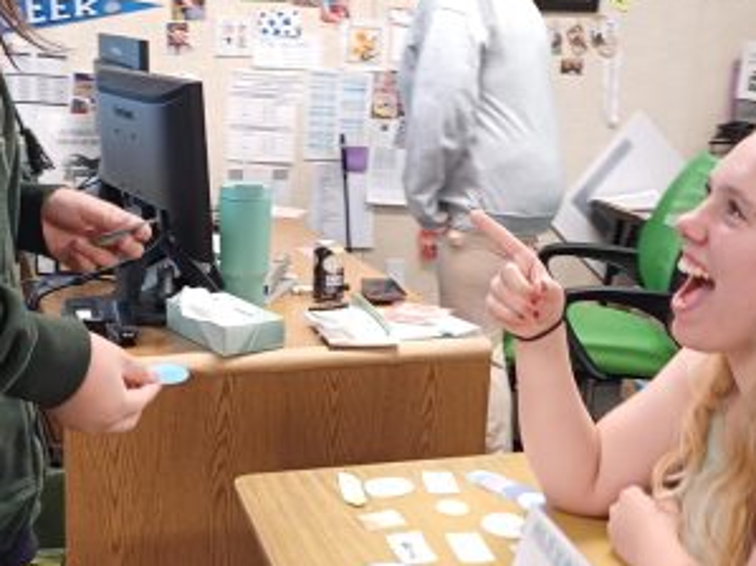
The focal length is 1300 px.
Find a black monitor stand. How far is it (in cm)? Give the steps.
Location: (160, 281)
Edges: (117, 304), (211, 261)
Apparent size = √((211 − 117)² + (304 − 261)²) = 103 px
Actual size ≈ 17.4 cm
Distance = focal length × actual size / apparent size = 1300 × 17.4 / 103 = 219.6 cm
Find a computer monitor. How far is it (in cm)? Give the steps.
Location: (158, 183)
Edges: (142, 72), (163, 319)
Apparent size = √((163 − 142)² + (319 − 72)²) = 248 px
Actual size ≈ 41.7 cm
Distance = focal length × actual size / apparent size = 1300 × 41.7 / 248 = 218.6 cm
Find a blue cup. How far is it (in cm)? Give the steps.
Location: (246, 238)
Edges: (243, 180), (246, 299)
Apparent size = √((246 − 243)² + (299 − 180)²) = 119 px
Actual size ≈ 20.4 cm
Distance = focal length × actual size / apparent size = 1300 × 20.4 / 119 = 222.9 cm
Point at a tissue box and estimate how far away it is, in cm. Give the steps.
Location: (226, 324)
Edges: (168, 314), (281, 334)
Apparent size = √((281 − 168)² + (334 − 314)²) = 115 px
Actual size ≈ 18.0 cm
Distance = focal length × actual size / apparent size = 1300 × 18.0 / 115 = 203.5 cm
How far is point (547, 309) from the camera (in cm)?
153.6
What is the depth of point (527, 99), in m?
2.941
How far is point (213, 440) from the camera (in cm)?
203.3
